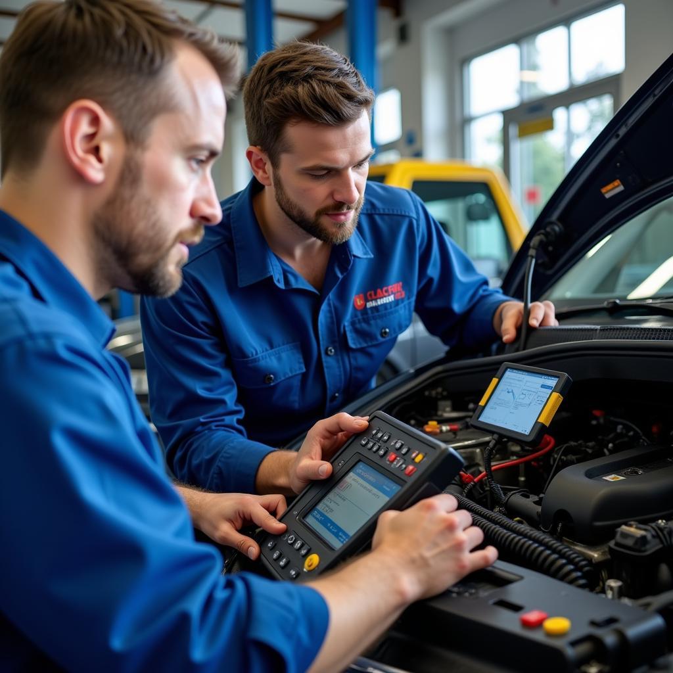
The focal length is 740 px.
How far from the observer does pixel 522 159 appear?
8.22 meters

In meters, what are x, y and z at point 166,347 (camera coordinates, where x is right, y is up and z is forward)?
(-0.38, -0.02, 1.67)

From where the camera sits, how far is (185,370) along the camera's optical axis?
1646 millimetres

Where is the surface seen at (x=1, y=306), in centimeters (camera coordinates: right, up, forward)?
(-35, 3, 77)

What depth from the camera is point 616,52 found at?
660cm

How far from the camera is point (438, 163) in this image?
4.52 metres

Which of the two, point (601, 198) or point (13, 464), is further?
point (601, 198)

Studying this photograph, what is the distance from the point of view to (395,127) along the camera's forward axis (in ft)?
32.6

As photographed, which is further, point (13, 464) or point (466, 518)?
point (466, 518)

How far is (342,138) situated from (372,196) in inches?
15.4

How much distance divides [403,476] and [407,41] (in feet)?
28.8

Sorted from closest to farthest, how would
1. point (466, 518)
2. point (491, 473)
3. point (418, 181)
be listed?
point (466, 518)
point (491, 473)
point (418, 181)

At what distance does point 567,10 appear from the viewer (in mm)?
6988

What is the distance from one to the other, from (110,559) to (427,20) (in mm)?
8854

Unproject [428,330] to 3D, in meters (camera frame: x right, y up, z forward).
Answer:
(0.26, 0.02, 2.10)

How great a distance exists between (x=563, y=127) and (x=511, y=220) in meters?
3.39

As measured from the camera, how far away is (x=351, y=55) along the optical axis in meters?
6.56

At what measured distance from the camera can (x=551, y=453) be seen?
139 cm

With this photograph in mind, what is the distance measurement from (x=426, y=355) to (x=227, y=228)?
2202mm

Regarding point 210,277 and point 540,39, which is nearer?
point 210,277

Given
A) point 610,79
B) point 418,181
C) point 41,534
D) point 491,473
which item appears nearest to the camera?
point 41,534

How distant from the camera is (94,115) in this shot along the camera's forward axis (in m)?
0.87

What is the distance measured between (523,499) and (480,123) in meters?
7.98
